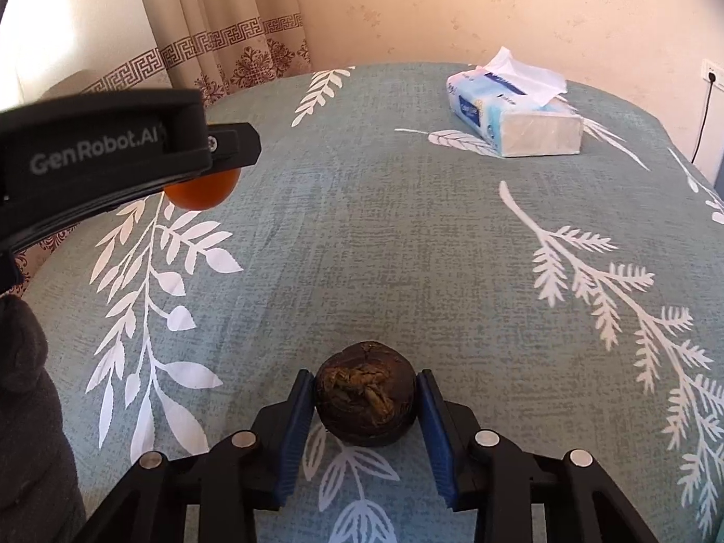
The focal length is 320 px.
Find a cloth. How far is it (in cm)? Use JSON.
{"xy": [392, 250], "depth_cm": 18.9}
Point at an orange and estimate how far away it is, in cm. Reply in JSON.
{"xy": [202, 193], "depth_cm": 11.0}
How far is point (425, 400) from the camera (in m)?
0.099
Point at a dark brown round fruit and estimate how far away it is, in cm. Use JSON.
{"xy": [365, 401], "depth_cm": 10.4}
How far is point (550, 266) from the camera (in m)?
0.163
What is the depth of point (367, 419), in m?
0.103
